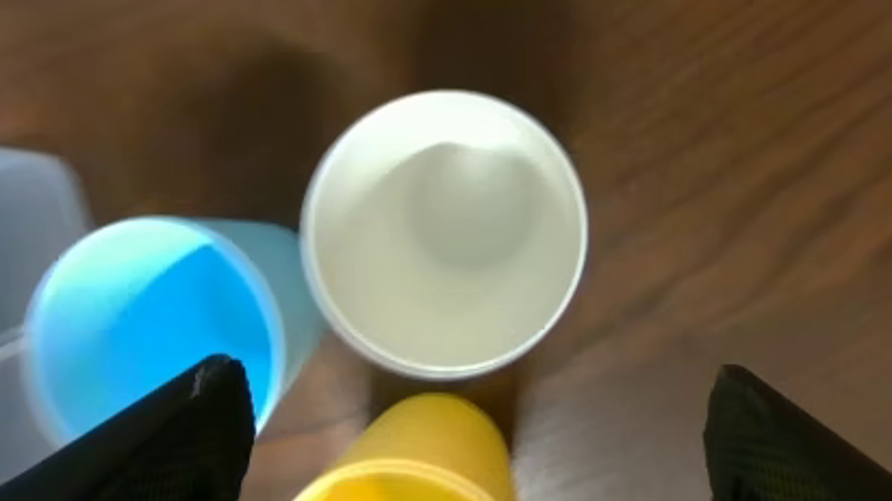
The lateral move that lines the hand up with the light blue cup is 4.4 inches left.
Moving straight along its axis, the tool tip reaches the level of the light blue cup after 5.8 inches.
